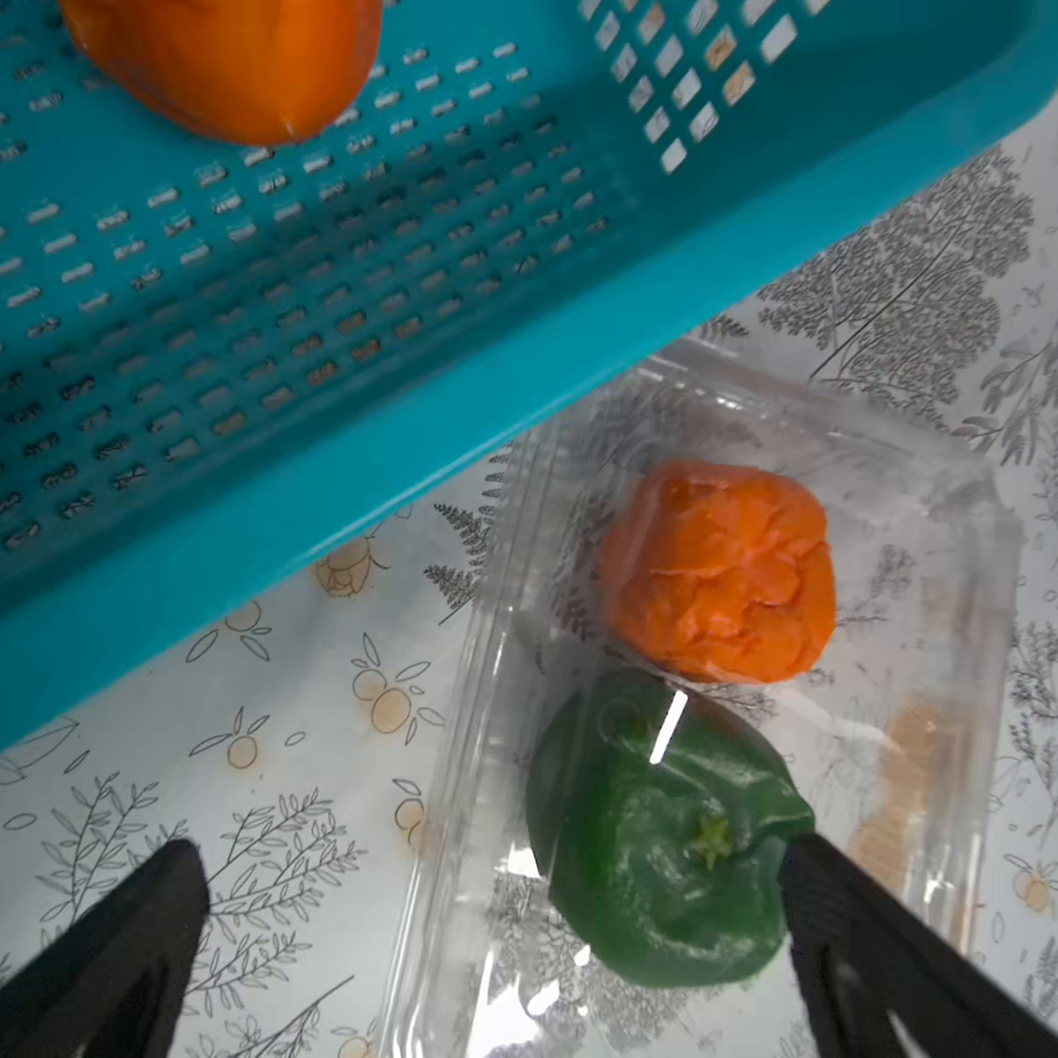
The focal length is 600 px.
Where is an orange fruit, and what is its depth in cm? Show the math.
Position in the image: (249, 71)
Edges: (107, 73), (368, 73)
Size in the image = 368 − 107 = 261 px
Physical size ≈ 6.2 cm
Depth = focal length × physical size ÷ size in the image = 600 × 6.2 ÷ 261 = 14.3 cm
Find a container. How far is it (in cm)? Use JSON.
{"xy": [884, 725], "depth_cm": 21.6}
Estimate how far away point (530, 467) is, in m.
0.195
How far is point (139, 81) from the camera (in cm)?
14.1
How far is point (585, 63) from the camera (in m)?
0.196
